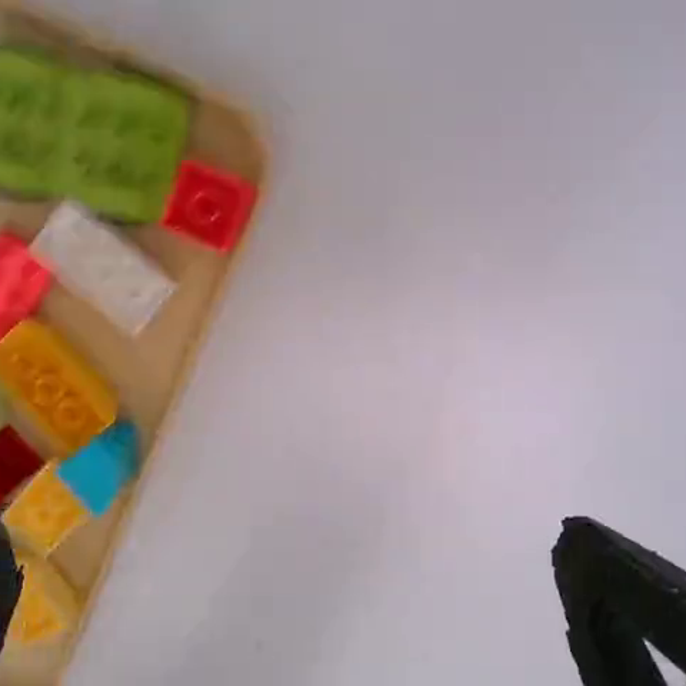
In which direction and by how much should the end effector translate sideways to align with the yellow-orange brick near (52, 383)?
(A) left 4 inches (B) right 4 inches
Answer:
(A)
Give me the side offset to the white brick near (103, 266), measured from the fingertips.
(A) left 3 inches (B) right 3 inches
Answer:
(A)
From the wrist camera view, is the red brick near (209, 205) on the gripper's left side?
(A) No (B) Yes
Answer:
(B)
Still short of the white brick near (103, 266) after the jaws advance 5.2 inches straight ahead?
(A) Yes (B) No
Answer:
(A)
